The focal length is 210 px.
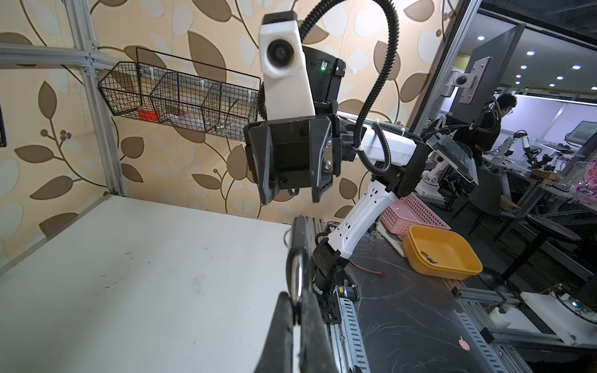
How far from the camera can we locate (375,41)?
0.613m

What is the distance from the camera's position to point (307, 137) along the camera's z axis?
18.7 centimetres

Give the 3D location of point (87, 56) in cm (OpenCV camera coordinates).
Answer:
(-59.3, -34.3, 58.4)

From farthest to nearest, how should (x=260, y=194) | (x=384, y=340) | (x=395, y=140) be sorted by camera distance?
(x=384, y=340) → (x=395, y=140) → (x=260, y=194)

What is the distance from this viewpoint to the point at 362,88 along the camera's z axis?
66.8 centimetres

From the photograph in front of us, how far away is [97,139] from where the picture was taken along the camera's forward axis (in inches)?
27.11

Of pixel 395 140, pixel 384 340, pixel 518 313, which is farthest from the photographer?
pixel 518 313

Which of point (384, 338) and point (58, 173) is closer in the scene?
point (384, 338)

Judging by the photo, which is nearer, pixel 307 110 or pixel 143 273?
pixel 307 110

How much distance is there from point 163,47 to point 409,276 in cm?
102.9

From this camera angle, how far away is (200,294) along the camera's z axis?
0.519 metres

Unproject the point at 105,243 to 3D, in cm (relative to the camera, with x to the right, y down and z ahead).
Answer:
(-53.8, 14.8, 57.9)

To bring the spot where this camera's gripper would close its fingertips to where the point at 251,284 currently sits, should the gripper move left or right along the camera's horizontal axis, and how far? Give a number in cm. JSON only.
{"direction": "left", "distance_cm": 12.7}

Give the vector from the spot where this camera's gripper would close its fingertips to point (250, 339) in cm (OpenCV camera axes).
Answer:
(-10.5, 26.7, 36.5)

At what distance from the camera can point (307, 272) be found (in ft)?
0.314

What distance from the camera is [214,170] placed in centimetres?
79.2

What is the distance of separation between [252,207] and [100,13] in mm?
700

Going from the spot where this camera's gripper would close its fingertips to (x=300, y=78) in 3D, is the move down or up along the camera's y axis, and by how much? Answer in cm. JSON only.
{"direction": "up", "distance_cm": 14.0}

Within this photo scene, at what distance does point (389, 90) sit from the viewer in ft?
2.219

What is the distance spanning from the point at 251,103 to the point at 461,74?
0.636 m

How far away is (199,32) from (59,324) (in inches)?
28.21

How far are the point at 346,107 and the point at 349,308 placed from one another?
572mm

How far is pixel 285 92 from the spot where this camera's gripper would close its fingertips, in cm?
15.9

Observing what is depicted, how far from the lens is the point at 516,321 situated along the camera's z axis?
0.643 meters

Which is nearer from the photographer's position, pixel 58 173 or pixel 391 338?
pixel 391 338

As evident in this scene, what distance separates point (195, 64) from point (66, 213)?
573 millimetres

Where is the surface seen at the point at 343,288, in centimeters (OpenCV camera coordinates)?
(13.5, 28.3, 61.7)
